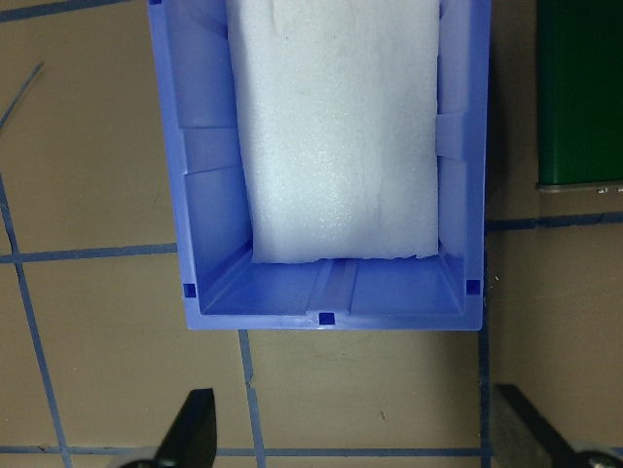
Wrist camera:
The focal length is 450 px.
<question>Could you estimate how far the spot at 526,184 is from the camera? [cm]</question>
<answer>40cm</answer>
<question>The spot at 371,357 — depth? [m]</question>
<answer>0.46m</answer>
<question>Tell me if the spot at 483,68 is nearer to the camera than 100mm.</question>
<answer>no</answer>
